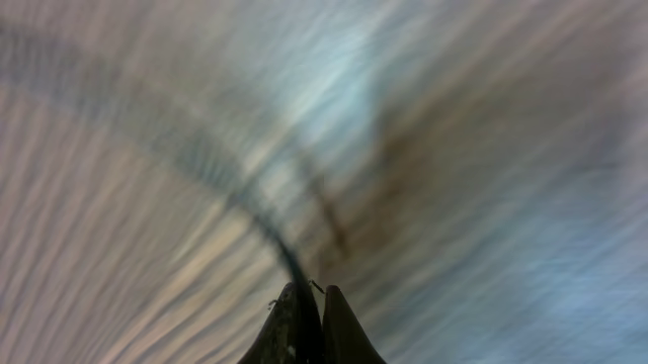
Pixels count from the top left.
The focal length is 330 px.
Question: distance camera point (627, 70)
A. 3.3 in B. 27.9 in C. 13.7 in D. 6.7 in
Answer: A

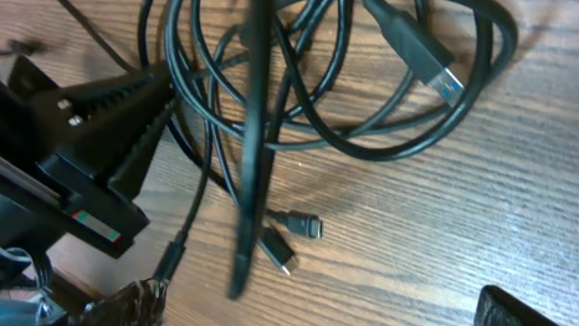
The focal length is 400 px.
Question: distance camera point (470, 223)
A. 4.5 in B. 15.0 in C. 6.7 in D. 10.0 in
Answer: C

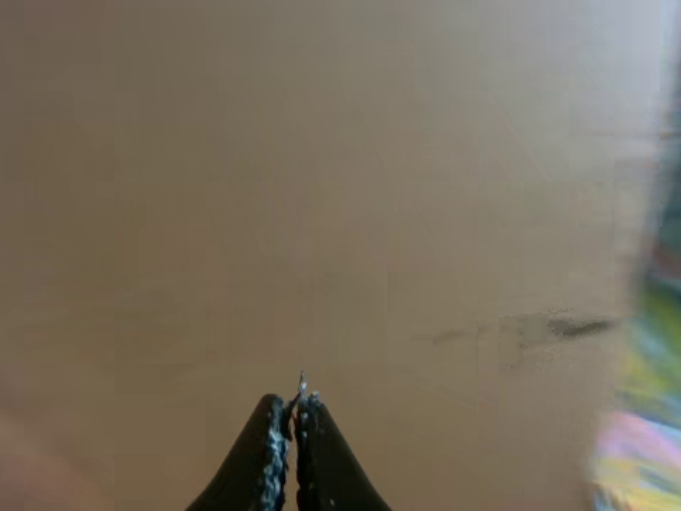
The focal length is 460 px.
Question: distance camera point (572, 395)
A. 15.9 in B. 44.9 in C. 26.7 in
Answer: C

